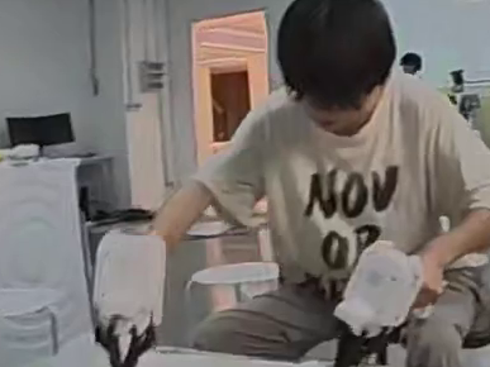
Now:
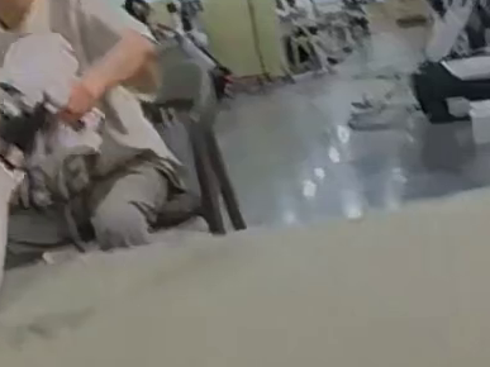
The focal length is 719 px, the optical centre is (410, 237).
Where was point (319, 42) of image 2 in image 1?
out of view
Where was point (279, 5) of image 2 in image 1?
out of view
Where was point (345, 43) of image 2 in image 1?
out of view
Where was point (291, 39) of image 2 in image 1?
out of view
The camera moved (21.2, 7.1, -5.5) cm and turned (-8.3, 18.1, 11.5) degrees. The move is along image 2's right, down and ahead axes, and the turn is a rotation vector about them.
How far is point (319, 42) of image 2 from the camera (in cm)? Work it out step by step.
Match in image 1: out of view, so can't triangulate
Depth ≈ 715.1 cm
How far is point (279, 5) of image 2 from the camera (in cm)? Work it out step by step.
Match in image 1: out of view, so can't triangulate
Depth ≈ 712.7 cm
